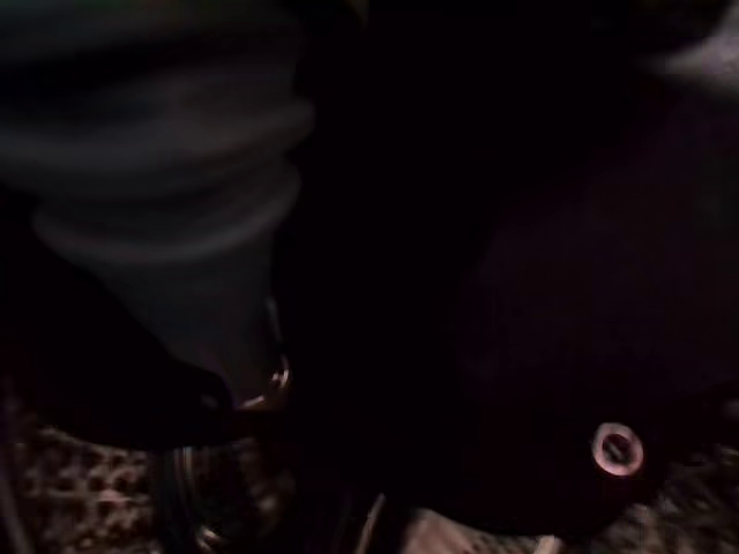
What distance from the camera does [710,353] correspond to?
0.318 feet

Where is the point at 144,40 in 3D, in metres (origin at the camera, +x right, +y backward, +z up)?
(-0.027, -0.047, 0.033)

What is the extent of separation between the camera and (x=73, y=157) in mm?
56

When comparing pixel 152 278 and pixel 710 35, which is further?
pixel 710 35

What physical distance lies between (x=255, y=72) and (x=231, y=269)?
36mm

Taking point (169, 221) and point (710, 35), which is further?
point (710, 35)

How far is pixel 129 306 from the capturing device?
8.1 centimetres

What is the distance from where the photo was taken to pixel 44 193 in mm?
62

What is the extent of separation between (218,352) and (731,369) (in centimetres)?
13.6

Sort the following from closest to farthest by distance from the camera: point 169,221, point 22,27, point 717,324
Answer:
point 22,27
point 169,221
point 717,324

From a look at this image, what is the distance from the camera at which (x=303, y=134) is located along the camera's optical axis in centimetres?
7.0

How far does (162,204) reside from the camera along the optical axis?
64mm

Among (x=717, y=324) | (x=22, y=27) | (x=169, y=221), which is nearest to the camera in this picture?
(x=22, y=27)

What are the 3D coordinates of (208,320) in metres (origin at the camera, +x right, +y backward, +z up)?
(-0.033, -0.085, -0.006)

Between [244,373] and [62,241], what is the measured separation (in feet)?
0.16

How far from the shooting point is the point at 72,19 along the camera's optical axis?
1.71 inches

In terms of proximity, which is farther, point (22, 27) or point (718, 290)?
point (718, 290)

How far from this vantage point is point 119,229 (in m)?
0.07

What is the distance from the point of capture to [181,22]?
0.155 ft

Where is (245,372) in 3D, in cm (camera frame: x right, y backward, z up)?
(-2.8, -9.7, -2.1)

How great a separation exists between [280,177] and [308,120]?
0.039ft

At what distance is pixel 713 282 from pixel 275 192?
121 millimetres

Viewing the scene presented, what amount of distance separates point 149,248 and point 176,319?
0.02 m
